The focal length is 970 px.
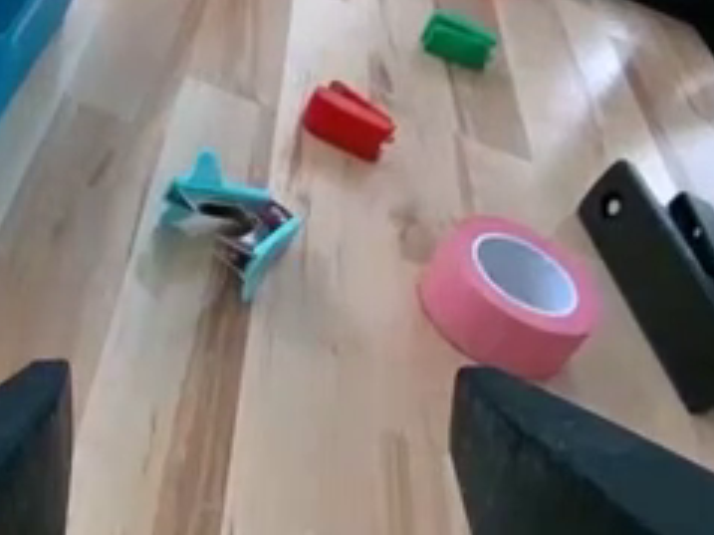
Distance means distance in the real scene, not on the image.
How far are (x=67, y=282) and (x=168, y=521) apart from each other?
0.088m

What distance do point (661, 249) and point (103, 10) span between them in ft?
0.871

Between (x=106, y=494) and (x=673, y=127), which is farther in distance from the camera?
(x=673, y=127)

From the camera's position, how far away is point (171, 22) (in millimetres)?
453

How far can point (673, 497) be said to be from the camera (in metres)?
0.079

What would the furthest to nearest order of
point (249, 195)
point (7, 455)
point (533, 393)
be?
point (249, 195)
point (533, 393)
point (7, 455)

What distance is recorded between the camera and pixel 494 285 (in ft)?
1.170

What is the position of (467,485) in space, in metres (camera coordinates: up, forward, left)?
(-0.023, 0.108, -0.011)

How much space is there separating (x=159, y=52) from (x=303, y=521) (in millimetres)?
239

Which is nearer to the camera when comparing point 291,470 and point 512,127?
point 291,470

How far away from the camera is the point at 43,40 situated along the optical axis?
0.354m

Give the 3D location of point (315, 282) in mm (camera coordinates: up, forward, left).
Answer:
(-5, 356, 16)

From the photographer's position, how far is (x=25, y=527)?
0.081 meters

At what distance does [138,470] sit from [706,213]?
0.307 m

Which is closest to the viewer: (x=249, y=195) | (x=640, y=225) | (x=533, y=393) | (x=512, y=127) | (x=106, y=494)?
(x=533, y=393)

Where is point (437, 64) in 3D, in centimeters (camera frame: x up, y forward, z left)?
(11.1, 54.4, -4.1)

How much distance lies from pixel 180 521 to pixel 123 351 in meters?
0.059

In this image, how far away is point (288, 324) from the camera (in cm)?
33.3

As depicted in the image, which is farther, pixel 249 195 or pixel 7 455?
pixel 249 195

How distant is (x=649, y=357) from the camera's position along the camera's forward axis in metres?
0.417

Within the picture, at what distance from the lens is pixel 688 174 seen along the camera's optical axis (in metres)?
0.573

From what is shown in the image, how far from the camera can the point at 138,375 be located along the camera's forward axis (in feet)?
0.938

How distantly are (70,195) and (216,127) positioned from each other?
0.299 ft
